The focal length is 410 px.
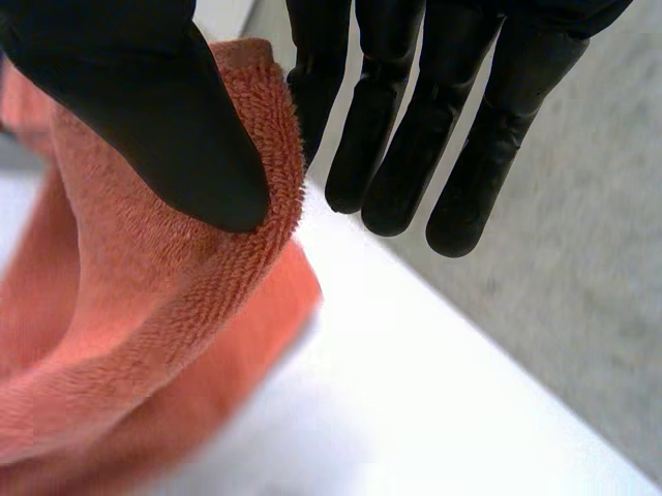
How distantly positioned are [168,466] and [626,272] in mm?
628

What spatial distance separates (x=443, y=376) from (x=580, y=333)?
261mm

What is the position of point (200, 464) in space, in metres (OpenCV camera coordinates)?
(-0.088, 0.152, 0.279)

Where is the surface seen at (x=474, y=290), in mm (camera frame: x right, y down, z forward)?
(255, 80, 708)

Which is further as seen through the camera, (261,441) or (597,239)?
(597,239)

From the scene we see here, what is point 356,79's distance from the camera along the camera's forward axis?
0.800 meters

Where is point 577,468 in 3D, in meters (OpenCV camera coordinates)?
(0.317, 0.284, 0.510)

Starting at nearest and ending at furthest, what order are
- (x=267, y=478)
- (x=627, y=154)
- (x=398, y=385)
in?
(x=267, y=478), (x=398, y=385), (x=627, y=154)

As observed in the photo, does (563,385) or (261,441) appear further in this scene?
(563,385)

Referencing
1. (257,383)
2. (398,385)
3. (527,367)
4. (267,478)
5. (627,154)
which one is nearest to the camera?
(267,478)

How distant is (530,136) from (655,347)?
352mm

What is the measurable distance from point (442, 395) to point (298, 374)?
0.197 meters

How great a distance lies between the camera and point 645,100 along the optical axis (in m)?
0.550

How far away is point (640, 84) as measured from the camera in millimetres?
552

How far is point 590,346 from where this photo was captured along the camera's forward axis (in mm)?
614

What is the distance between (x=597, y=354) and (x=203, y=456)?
1.940ft

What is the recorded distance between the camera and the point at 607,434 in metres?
0.611

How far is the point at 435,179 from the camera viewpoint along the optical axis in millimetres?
730

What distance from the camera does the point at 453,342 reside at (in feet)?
2.013

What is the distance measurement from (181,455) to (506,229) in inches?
22.84

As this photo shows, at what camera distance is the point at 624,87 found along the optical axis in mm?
562

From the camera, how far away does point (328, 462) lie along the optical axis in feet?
1.090

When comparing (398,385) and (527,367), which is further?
(527,367)
